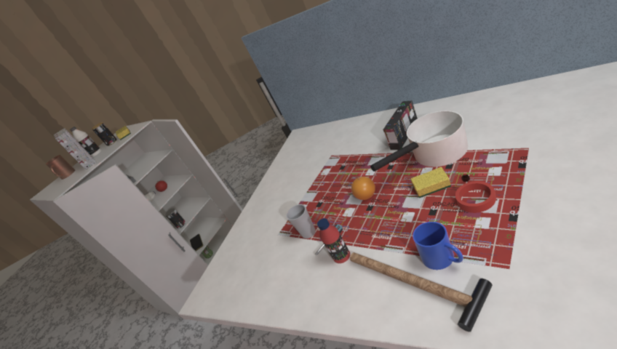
Operator: What's the depth to the mug at pixel <436, 252>? I need it in millimeters. Roughly is fine.
Robot: 786
Operator: From this vantage point, how far off is the cup at pixel <301, 222>? I need it in millimeters. Roughly is fine.
Robot: 1046
Operator: For the sponge at pixel <431, 182> and the spot at pixel <409, 121>, whose distance to the camera is larger?
Robot: spot at pixel <409, 121>
Operator: How far apart, point to point, are the sponge at pixel <431, 182> and the bottle at pixel <333, 241>? I need it in millimeters. Roughly is fine.
Robot: 333
Operator: I'm trying to figure out if the spot at pixel <418, 135> or the spot at pixel <285, 270> is closer to the camera. Which?
Robot: spot at pixel <285, 270>
Operator: How far away does the spot at pixel <466, 206> sit from the point where this was shot? I need it in millimeters. Roughly is fine.
Robot: 900
Operator: Would you say the spot at pixel <546, 273> is behind the bottle at pixel <333, 241>, depth-wise, from the camera's view? Reply YES or NO.
Robot: NO
